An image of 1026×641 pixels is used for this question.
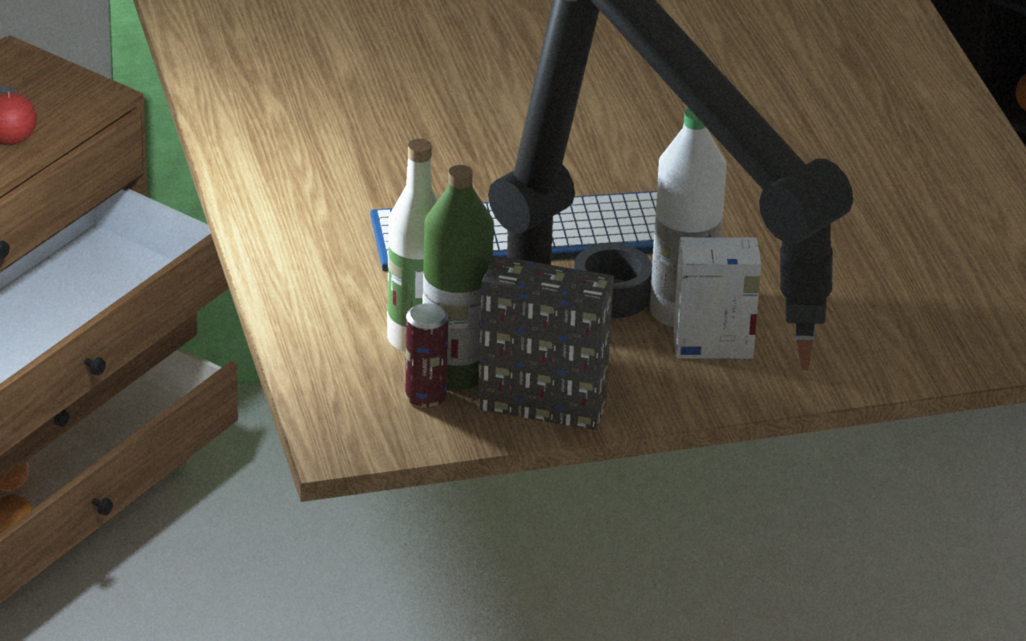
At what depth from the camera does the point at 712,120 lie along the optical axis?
4576 millimetres

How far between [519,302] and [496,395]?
154 millimetres

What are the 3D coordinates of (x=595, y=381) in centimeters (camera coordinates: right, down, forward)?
(10.5, 7.7, 483.1)

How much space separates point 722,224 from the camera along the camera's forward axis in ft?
17.24

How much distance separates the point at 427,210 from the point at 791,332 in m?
0.53

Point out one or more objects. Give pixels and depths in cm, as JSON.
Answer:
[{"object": "box", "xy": [716, 297], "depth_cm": 494.8}]

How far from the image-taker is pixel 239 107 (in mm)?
5456

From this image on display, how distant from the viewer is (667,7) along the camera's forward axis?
571.0 cm

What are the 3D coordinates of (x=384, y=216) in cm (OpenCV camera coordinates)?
(-17.5, -14.2, 521.8)

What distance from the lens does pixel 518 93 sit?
18.072ft

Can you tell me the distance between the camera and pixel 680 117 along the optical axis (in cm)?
547.0

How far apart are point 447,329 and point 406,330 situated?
0.05 m

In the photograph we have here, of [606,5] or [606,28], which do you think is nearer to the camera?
[606,5]

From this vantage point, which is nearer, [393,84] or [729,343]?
[729,343]

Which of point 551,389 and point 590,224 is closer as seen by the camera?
point 551,389

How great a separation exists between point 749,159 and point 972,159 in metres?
0.93

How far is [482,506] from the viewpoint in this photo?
20.262 ft

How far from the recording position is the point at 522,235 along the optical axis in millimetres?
4955
